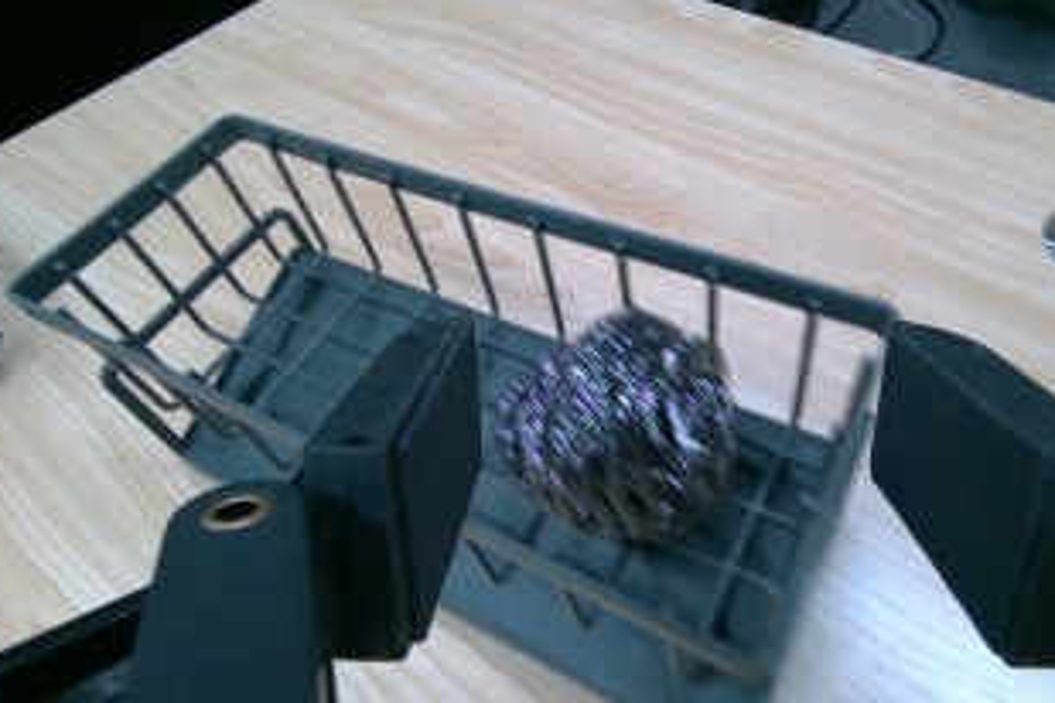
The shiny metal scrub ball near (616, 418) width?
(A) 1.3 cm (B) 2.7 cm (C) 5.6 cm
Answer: (C)
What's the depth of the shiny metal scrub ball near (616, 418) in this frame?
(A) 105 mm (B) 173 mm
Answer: (B)
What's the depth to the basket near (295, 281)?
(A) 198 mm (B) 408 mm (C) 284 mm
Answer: (C)
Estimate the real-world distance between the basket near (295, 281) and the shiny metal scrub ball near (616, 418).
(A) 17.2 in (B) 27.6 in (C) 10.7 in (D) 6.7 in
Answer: (D)
